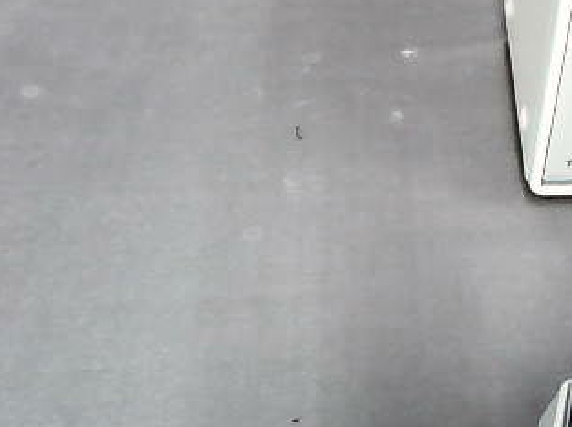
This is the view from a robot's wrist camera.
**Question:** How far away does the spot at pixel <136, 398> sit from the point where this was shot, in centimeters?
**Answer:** The spot at pixel <136, 398> sits about 50.8 cm away.

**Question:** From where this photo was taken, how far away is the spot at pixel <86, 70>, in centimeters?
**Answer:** Close to 71.7 cm.

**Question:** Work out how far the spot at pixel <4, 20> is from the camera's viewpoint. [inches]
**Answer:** The camera is 30.3 in from the spot at pixel <4, 20>.

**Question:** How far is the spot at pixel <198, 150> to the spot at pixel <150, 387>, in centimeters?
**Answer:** I'd say 20.0 cm.

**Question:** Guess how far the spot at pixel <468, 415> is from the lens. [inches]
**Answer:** Somewhere near 18.6 in.

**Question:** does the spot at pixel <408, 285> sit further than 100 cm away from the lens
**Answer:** no

